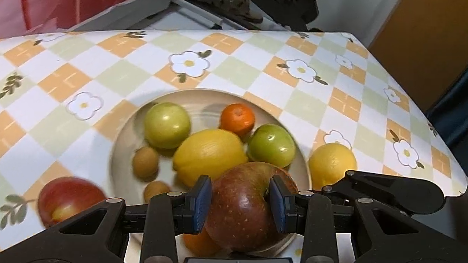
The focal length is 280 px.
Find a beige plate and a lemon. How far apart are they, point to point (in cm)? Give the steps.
Beige plate: at (118, 148), depth ≈ 24.0 cm
Lemon: at (209, 156), depth ≈ 22.8 cm
Offset across the image ≈ 8.9 cm
Depth offset = 24.0 - 22.8 = 1.2 cm
Total distance = √(offset across the image² + depth offset²) = √(8.9² + 1.2²) = 9.0 cm
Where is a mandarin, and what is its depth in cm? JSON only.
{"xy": [238, 120], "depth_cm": 29.2}
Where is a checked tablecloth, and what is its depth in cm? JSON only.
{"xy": [60, 74], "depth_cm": 30.2}
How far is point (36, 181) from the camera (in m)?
0.211
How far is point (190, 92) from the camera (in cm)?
30.7
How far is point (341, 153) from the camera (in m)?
0.273
